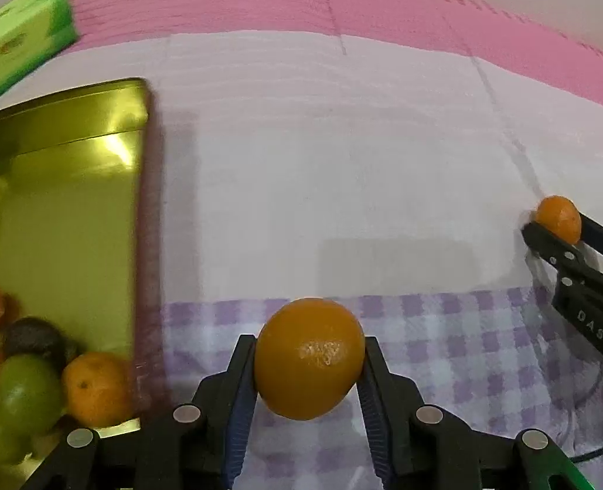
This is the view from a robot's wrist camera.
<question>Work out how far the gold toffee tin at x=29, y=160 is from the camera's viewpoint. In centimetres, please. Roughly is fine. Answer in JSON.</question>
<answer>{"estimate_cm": 21}</answer>
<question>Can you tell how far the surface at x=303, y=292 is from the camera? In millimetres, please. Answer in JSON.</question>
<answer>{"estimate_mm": 191}</answer>
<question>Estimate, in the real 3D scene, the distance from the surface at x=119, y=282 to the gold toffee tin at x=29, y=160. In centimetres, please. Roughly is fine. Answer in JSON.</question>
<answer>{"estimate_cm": 13}</answer>
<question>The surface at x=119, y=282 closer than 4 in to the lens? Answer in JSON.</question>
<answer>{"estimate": false}</answer>
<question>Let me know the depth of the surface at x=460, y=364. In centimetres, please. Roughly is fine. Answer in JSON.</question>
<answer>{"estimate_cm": 18}</answer>
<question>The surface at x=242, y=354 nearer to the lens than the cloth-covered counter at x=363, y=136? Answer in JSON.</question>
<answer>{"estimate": true}</answer>
